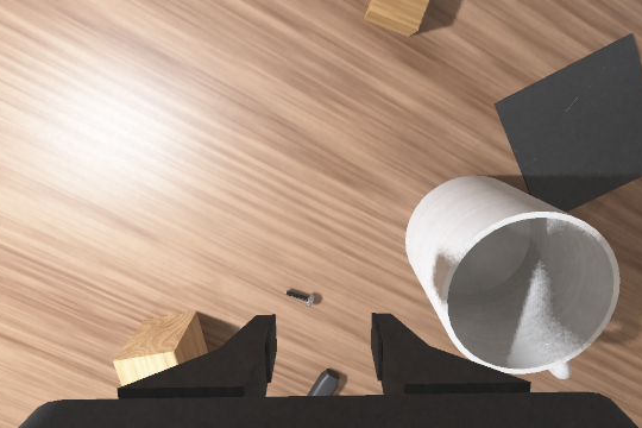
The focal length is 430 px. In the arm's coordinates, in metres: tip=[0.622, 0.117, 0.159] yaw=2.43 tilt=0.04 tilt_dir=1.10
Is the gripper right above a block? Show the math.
Block: at (159, 346)
Going straight down, the gripper lands at: (320, 217)
Gap right in the picture ≈ -0.105 m
Gap up in the picture ≈ -0.073 m
Picture right, in the arm's axes = (cos(yaw), sin(yaw)) = (cos(2.43), sin(2.43)) = (-0.757, 0.653)
Picture up, in the arm's axes = (-sin(yaw), cos(yaw)) = (-0.653, -0.757)
Move = gap right × picture right + gap up × picture up = -0.105 × (-0.757, 0.653) + (-0.073) × (-0.653, -0.757) = (0.127, -0.013) m
Goal = tip + move = (0.622, 0.117) + (0.127, -0.013) = (0.749, 0.104) m
Distance to move = √(0.127² + (-0.013)²) = 0.128 m
Lined up (within 0.02 m)? 0.128 ≥ 0.02, so no
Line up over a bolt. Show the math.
Bolt: at (301, 297)
Going straight down, the gripper lands at: (320, 217)
Gap right in the picture ≈ -0.014 m
Gap up in the picture ≈ -0.059 m
Picture right, in the arm's axes = (cos(yaw), sin(yaw)) = (cos(2.43), sin(2.43)) = (-0.757, 0.653)
Picture up, in the arm's axes = (-sin(yaw), cos(yaw)) = (-0.653, -0.757)
Move = gap right × picture right + gap up × picture up = -0.014 × (-0.757, 0.653) + (-0.059) × (-0.653, -0.757) = (0.049, 0.036) m
Goal = tip + move = (0.622, 0.117) + (0.049, 0.036) = (0.671, 0.153) m
Distance to move = √(0.049² + 0.036²) = 0.061 m
Lined up before the move (within 0.02 m)? 0.061 ≥ 0.02, so no
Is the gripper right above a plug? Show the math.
Plug: at (325, 384)
Going straight down, the gripper lands at: (320, 217)
Gap right in the picture ≈ 0.002 m
Gap up in the picture ≈ -0.128 m
Picture right, in the arm's axes = (cos(yaw), sin(yaw)) = (cos(2.43), sin(2.43)) = (-0.757, 0.653)
Picture up, in the arm's axes = (-sin(yaw), cos(yaw)) = (-0.653, -0.757)
Move = gap right × picture right + gap up × picture up = 0.002 × (-0.757, 0.653) + (-0.128) × (-0.653, -0.757) = (0.082, 0.098) m
Goal = tip + move = (0.622, 0.117) + (0.082, 0.098) = (0.704, 0.215) m
Distance to move = √(0.082² + 0.098²) = 0.128 m
Lined up (within 0.02 m)? 0.128 ≥ 0.02, so no
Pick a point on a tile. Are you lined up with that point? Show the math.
Tile: at (585, 127)
Going straight down, the gripper lands at: (320, 217)
Gap right in the picture ≈ 0.177 m
Gap up in the picture ≈ 0.060 m
Picture right, in the arm's axes = (cos(yaw), sin(yaw)) = (cos(2.43), sin(2.43)) = (-0.757, 0.653)
Picture up, in the arm's axes = (-sin(yaw), cos(yaw)) = (-0.653, -0.757)
Move = gap right × picture right + gap up × picture up = 0.177 × (-0.757, 0.653) + 0.060 × (-0.653, -0.757) = (-0.173, 0.070) m
Goal = tip + move = (0.622, 0.117) + (-0.173, 0.070) = (0.449, 0.187) m
Distance to move = √((-0.173)² + 0.070²) = 0.187 m
Lined up (within 0.02 m)? 0.187 ≥ 0.02, so no
